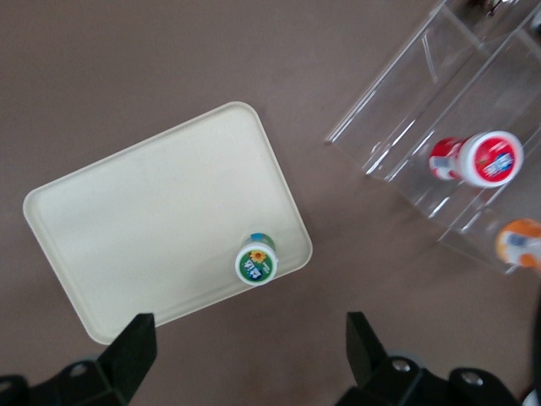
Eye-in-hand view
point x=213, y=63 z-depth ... 47.3 centimeters
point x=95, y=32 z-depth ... 46.6 centimeters
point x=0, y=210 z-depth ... 49.8 centimeters
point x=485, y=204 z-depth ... 49.8 centimeters
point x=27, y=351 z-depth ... 52.7 centimeters
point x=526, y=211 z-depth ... 49.8 centimeters
